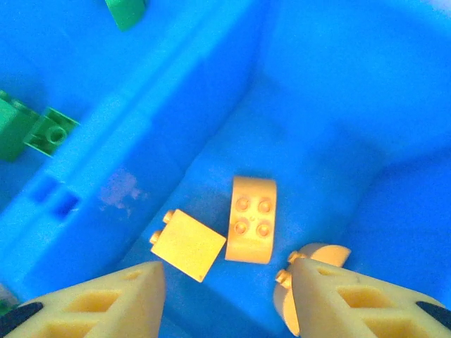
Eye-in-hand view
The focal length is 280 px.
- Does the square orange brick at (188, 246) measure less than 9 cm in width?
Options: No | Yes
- Yes
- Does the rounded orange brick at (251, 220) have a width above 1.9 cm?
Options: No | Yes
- Yes
